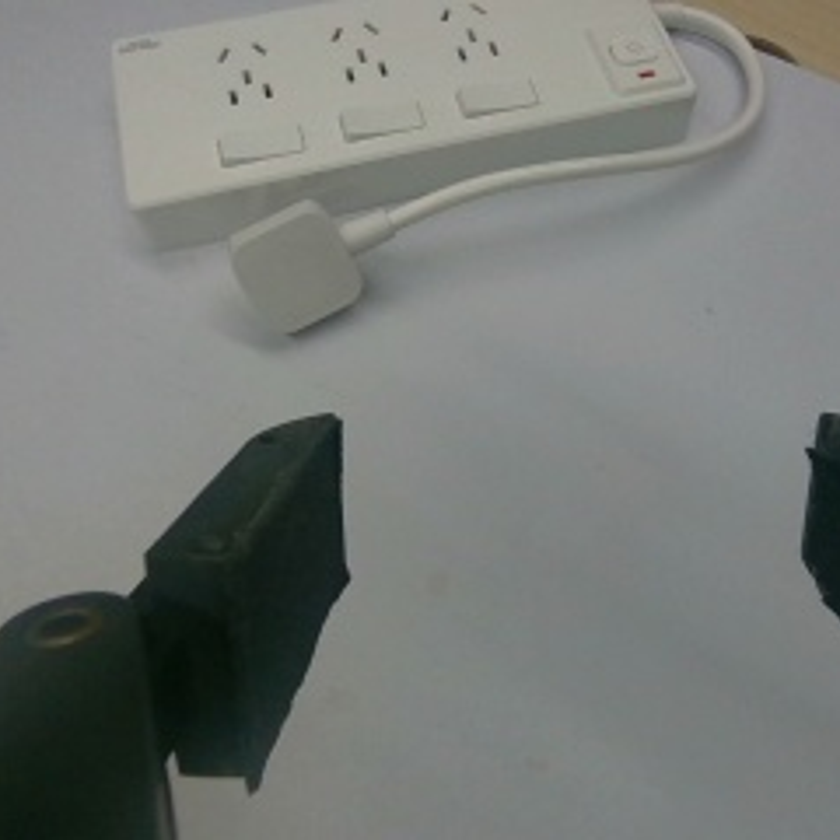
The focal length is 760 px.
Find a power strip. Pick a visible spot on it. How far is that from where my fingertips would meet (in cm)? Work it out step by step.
Where the fingertips would meet: at (566, 463), depth ≈ 11.2 cm
Power strip: at (334, 103), depth ≈ 28.1 cm
Forward = object depth - fingertip depth = 28.1 - 11.2 = 16.9 cm
Right of the fingertips ≈ -7.3 cm
Down from the fingertips ≈ -12.4 cm
Distance = √(forward² + right² + down²) = √(16.9² + (-7.3)² + (-12.4)²) = 22.2 cm
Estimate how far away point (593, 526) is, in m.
0.239
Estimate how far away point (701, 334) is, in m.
0.269
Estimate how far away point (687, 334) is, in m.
0.269
